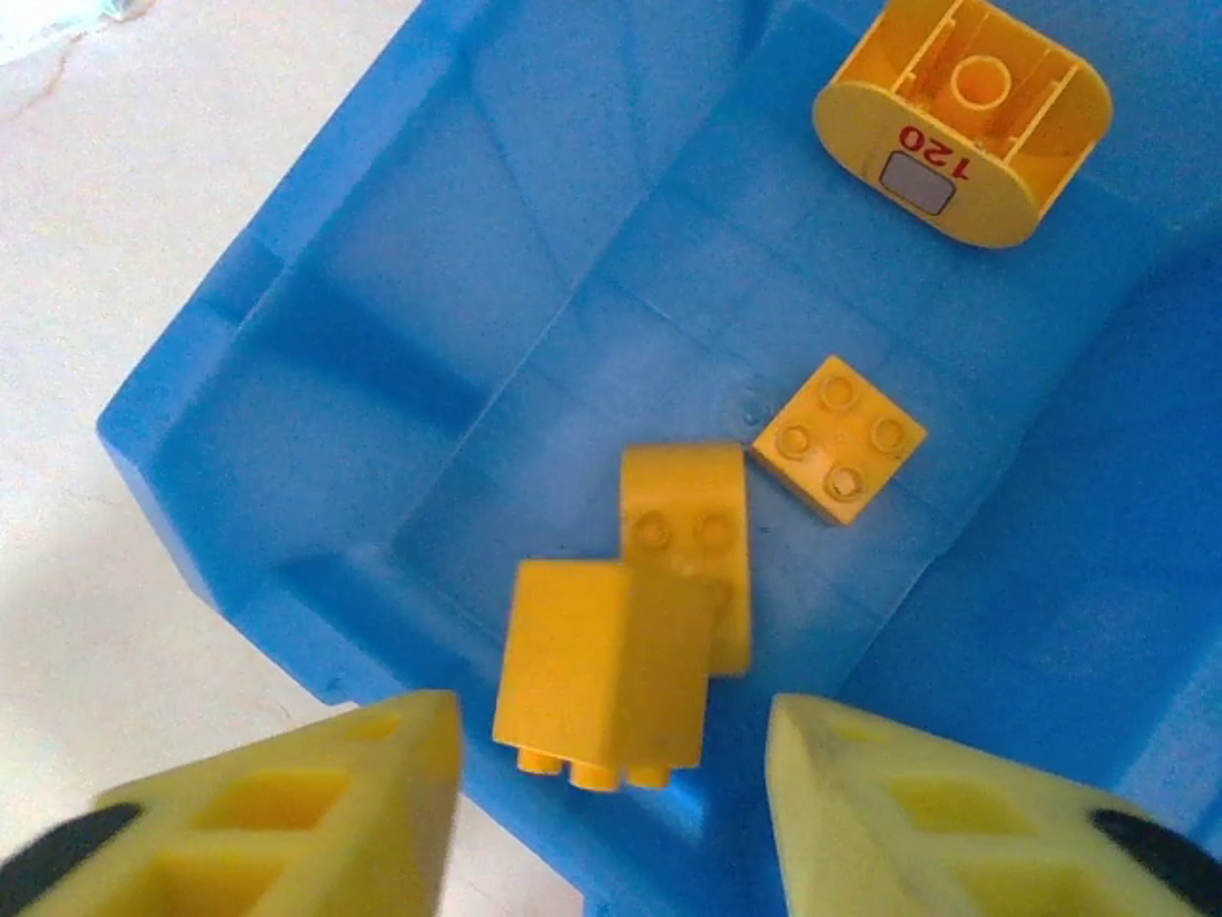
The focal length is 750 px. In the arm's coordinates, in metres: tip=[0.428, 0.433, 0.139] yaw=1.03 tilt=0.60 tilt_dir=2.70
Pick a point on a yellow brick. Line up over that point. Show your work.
Yellow brick: pixel (842, 438)
Where the gripper would land: (633, 671)
Offset right in the image ~ 0.050 m
Offset up in the image ~ 0.051 m
Image right, in the arm's axes = (cos(yaw), sin(yaw)) = (cos(1.03), sin(1.03)) = (0.515, 0.857)
Image up, in the arm's axes = (-sin(yaw), cos(yaw)) = (-0.857, 0.515)
Move = offset right * image right + offset up * image up = 0.050 * (0.515, 0.857) + 0.051 * (-0.857, 0.515) = (-0.018, 0.069) m
New position = tip + move = (0.428, 0.433) + (-0.018, 0.069) = (0.410, 0.502) m
Length of the move = sqrt((-0.018)**2 + 0.069**2) = 0.071 m
Lined up before moving (within 0.02 m)? 0.071 >= 0.02, so no
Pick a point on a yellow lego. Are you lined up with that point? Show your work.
Yellow lego: pixel (961, 113)
Where the gripper would land: (633, 671)
Offset right in the image ~ 0.074 m
Offset up in the image ~ 0.123 m
Image right, in the arm's axes = (cos(yaw), sin(yaw)) = (cos(1.03), sin(1.03)) = (0.515, 0.857)
Image up, in the arm's axes = (-sin(yaw), cos(yaw)) = (-0.857, 0.515)
Move = offset right * image right + offset up * image up = 0.074 * (0.515, 0.857) + 0.123 * (-0.857, 0.515) = (-0.067, 0.127) m
New position = tip + move = (0.428, 0.433) + (-0.067, 0.127) = (0.361, 0.560) m
Length of the move = sqrt((-0.067)**2 + 0.127**2) = 0.144 m
Lined up (within 0.02 m)? 0.144 >= 0.02, so no
